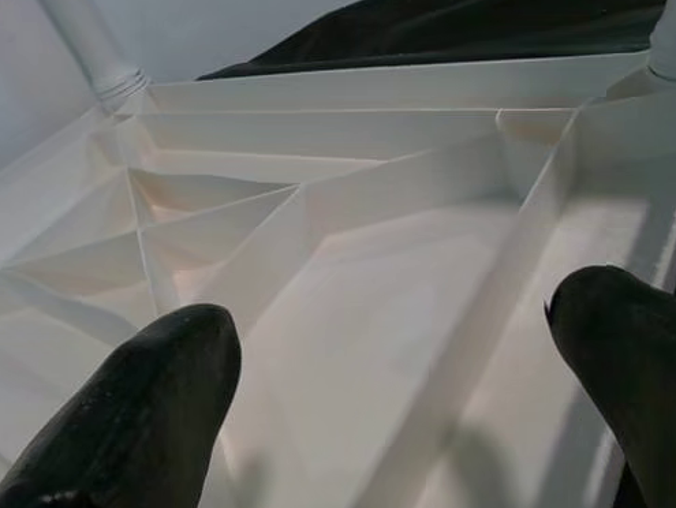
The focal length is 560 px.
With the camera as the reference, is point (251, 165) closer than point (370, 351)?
No

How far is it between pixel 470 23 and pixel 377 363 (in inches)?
12.84

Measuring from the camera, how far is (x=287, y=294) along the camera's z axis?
24.8 cm

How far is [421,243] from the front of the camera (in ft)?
0.788

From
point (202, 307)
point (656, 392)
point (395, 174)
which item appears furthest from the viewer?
point (395, 174)

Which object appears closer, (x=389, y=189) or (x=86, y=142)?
(x=389, y=189)

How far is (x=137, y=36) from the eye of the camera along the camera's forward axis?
532 mm

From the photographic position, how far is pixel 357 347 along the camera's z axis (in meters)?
0.208

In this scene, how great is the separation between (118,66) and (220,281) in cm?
37.7

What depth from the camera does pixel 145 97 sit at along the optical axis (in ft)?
1.546

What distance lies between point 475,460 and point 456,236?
0.341 feet

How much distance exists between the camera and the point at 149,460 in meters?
0.066

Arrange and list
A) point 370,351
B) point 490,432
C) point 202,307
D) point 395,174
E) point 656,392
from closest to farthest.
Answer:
point 656,392 < point 202,307 < point 490,432 < point 370,351 < point 395,174

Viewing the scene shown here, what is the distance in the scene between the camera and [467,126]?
0.258m

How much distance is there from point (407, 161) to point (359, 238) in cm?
4.2

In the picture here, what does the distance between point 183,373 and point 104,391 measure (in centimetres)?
1.2

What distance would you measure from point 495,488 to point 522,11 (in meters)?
0.370

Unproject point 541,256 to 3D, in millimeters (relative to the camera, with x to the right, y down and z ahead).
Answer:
(76, 1, 204)

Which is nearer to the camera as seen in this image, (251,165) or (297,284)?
(297,284)

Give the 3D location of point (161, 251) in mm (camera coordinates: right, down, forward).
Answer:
(-93, -1, 294)

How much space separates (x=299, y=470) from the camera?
0.175m

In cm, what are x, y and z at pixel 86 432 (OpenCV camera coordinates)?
(-2.8, 2.0, 6.3)

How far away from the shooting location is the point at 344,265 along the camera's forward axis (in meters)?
0.249
